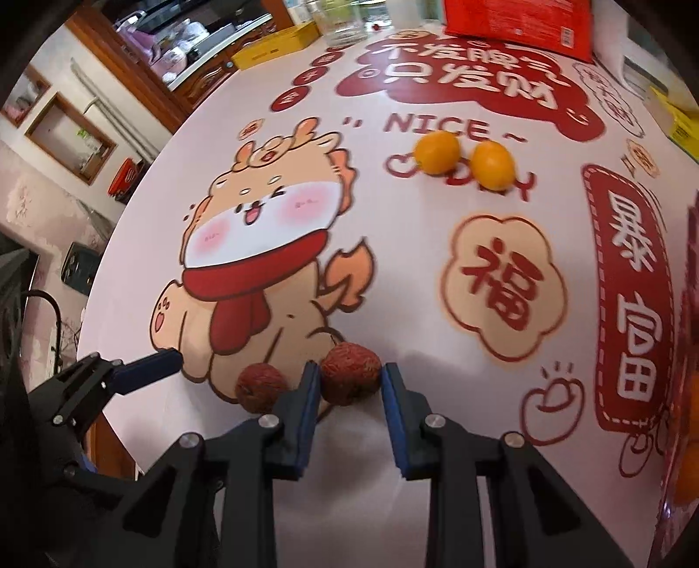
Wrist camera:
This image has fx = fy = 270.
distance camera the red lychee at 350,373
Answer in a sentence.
The depth of the red lychee at 350,373 is 0.116 m.
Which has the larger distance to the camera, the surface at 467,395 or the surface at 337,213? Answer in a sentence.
For the surface at 467,395 versus the surface at 337,213, the deeper object is the surface at 337,213.
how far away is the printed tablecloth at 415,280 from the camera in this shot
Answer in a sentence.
In this image, the depth of the printed tablecloth at 415,280 is roughly 0.151 m.
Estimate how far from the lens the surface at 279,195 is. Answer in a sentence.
The picture puts the surface at 279,195 at a depth of 0.204 m.
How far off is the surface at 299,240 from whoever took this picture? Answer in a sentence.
The distance between the lens and the surface at 299,240 is 0.183 m.
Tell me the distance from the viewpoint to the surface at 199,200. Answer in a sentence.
The camera's distance to the surface at 199,200 comes out to 0.244 m.
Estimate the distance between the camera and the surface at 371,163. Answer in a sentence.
The depth of the surface at 371,163 is 0.188 m.
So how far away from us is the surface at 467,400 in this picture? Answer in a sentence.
The surface at 467,400 appears at a camera distance of 0.124 m.
